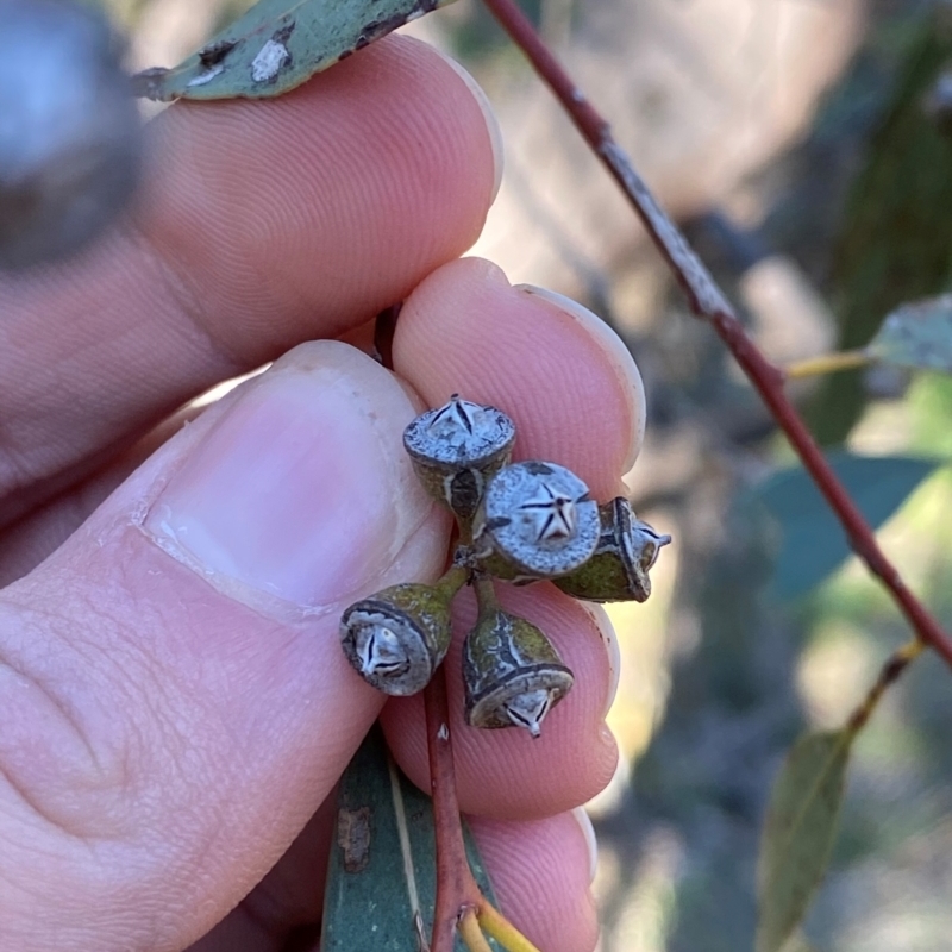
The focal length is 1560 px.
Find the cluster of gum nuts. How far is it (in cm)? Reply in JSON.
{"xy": [488, 551], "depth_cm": 8.9}
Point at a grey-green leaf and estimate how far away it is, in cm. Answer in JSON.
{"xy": [816, 518], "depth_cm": 16.4}
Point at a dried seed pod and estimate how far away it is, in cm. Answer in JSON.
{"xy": [511, 674], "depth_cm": 9.0}
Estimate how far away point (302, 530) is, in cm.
10.2
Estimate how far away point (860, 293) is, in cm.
19.5
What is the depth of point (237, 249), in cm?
11.9
